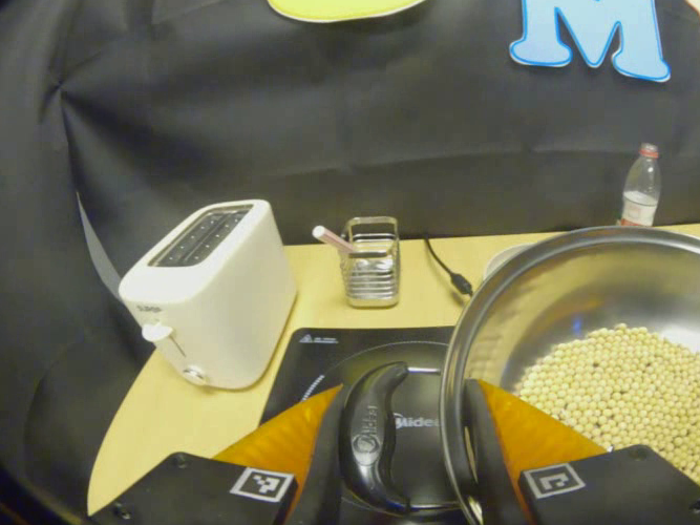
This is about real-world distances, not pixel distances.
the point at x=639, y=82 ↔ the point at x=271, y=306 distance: 76.4 centimetres
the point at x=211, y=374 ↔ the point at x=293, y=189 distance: 39.5 centimetres
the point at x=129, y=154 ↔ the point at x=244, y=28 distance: 37.1 centimetres
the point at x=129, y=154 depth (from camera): 56.2 centimetres
